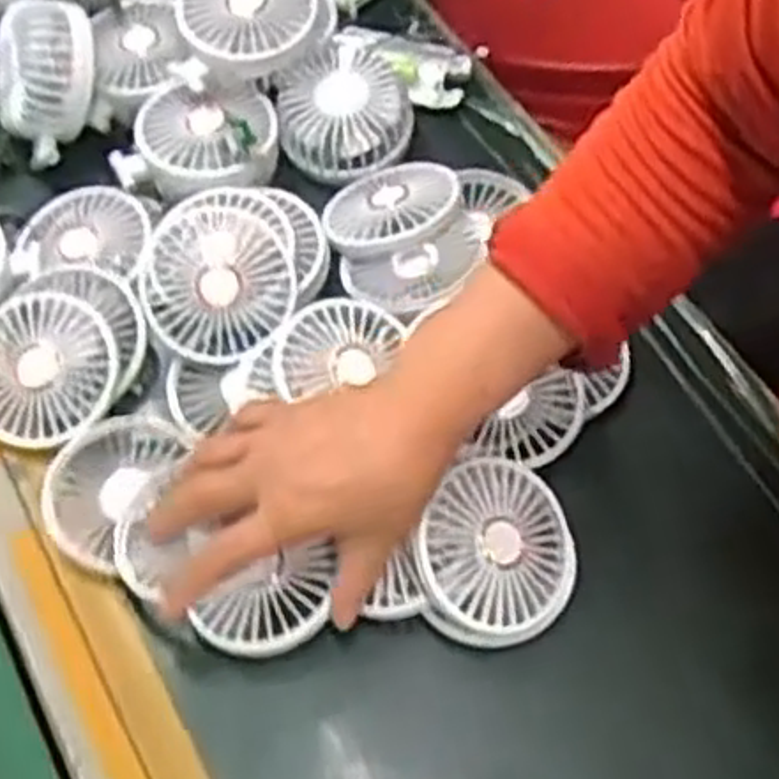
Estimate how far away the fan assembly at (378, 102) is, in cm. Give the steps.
Endpoints: (295, 168), (446, 46)
True span ≈ 12.8 cm
Span in the image = √((446 - 295)² + (168 - 46)²) = 194 px
Focal length ≈ 1130 px
Distance from the camera = focal length × true span / span in the image = 1130 × 12.8 / 194 = 74.6 cm
